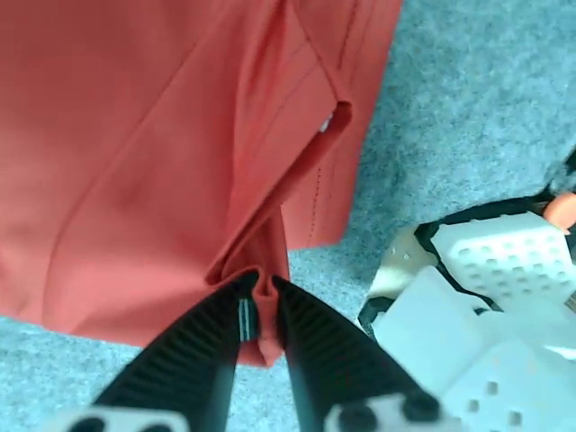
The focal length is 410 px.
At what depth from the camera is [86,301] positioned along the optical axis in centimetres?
16.1

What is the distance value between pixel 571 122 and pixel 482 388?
0.13m

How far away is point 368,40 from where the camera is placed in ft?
0.48

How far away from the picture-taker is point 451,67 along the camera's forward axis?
159 mm

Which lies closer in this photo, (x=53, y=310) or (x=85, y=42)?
(x=85, y=42)

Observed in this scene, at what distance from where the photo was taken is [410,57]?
0.15 m

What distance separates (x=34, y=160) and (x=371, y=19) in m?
0.13

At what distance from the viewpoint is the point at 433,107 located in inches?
6.50

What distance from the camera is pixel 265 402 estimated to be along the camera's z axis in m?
0.23

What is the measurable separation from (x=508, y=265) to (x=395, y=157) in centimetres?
7.8

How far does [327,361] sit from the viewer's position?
92mm

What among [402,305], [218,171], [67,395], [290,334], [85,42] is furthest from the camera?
[67,395]

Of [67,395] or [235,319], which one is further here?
[67,395]

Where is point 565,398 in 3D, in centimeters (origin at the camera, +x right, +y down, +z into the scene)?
(7.7, 5.0, 11.1)

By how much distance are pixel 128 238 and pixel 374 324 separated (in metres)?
0.13

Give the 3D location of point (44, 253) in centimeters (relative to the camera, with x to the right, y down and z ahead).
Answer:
(-9.2, 1.4, 15.5)

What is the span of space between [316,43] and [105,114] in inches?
2.92

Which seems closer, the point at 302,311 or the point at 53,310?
the point at 302,311

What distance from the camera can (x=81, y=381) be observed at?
199 mm

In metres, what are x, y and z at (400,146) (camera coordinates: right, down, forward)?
(0.048, -0.030, 0.171)

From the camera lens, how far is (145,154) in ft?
0.47

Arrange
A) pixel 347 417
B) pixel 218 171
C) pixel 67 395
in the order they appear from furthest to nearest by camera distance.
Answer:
pixel 67 395 → pixel 218 171 → pixel 347 417

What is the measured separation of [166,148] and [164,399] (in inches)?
3.53
